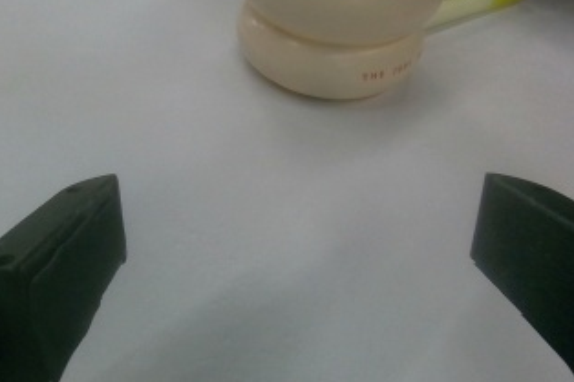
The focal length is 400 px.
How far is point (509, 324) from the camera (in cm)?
13.7
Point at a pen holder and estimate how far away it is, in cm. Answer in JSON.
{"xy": [342, 21], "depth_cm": 16.9}
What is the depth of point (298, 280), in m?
0.144
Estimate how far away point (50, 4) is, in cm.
26.0
